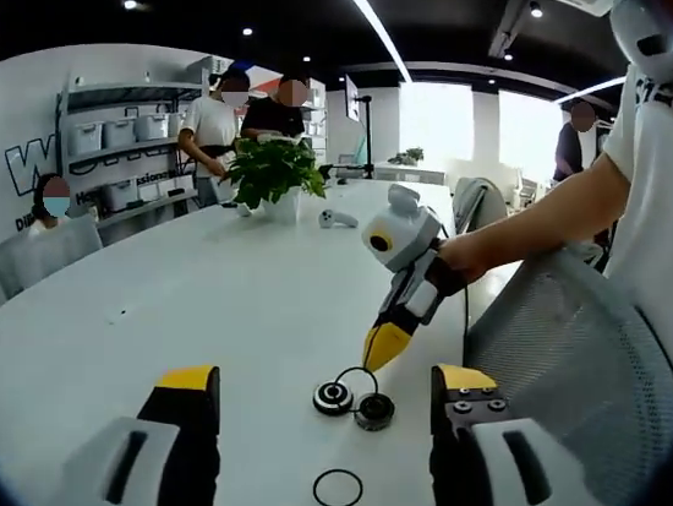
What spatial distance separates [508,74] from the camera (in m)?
3.294

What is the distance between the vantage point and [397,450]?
19.6 cm

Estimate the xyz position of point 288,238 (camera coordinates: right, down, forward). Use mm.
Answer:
(-144, -44, 757)

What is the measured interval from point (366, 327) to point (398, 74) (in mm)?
6062

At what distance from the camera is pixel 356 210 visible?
3.476 feet

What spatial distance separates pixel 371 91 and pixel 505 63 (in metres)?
3.157

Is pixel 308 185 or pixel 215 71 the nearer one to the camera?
pixel 308 185

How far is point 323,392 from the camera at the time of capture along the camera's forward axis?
251 mm

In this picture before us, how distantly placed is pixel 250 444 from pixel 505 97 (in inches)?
255.51

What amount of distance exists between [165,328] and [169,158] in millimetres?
2864

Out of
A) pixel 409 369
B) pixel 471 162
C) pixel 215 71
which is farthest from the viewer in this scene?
pixel 471 162

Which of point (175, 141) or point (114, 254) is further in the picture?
point (175, 141)

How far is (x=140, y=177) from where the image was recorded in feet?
6.831

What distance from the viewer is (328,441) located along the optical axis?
0.687 ft

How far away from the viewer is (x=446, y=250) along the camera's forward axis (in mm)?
274

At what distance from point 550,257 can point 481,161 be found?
18.588 ft

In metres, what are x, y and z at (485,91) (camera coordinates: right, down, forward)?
(3.281, -3.548, 4.145)

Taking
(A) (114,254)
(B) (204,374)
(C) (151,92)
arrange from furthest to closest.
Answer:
(C) (151,92)
(A) (114,254)
(B) (204,374)

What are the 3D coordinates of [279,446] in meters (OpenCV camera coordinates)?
(-0.057, 0.194, 0.201)

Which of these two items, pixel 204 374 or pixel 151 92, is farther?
pixel 151 92

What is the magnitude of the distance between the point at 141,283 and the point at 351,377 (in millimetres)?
536

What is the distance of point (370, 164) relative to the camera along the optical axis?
2127 millimetres

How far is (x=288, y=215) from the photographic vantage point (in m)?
0.916
